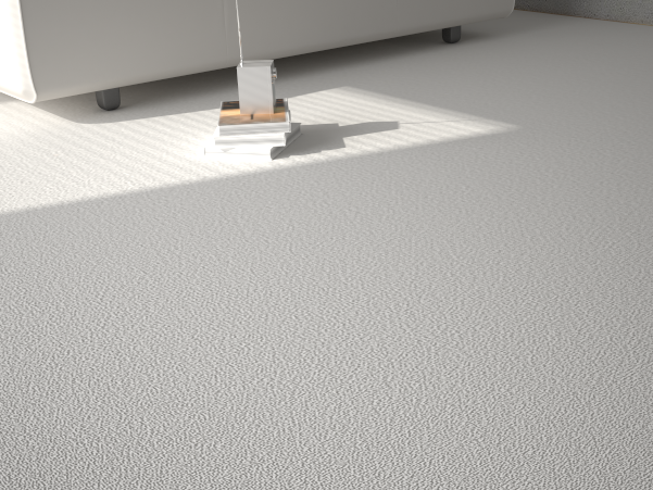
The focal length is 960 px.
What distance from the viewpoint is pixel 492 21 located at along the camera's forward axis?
14.7 ft

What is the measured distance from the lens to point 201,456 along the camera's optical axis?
4.20 ft

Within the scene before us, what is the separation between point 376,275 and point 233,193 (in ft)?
1.97

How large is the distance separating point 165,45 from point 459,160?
113 cm

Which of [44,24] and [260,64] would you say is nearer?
[260,64]

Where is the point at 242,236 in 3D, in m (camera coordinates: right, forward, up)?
(-0.17, 2.02, 0.02)

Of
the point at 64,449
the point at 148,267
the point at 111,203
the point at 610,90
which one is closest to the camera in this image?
the point at 64,449

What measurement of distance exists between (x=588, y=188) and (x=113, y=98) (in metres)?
1.60

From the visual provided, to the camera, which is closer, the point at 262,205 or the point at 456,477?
the point at 456,477

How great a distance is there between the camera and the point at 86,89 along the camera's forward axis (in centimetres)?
296

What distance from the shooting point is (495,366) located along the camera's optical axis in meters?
1.46

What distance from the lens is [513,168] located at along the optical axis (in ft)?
7.74

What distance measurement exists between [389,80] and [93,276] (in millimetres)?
1760

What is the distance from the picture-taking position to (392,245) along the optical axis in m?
1.93

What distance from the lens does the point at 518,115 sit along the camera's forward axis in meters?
2.84

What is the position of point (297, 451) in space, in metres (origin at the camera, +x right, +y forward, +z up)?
(-0.04, 1.28, -0.27)

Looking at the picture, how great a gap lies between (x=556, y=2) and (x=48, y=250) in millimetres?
3333

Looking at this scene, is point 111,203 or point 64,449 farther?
point 111,203

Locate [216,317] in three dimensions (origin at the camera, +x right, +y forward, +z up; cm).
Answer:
(-19, 166, -12)

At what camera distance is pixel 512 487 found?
118 cm

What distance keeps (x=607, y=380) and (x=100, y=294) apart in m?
0.91

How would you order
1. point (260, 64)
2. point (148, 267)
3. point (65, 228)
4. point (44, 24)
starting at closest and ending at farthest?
point (148, 267) → point (65, 228) → point (260, 64) → point (44, 24)

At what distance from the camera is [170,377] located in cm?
148
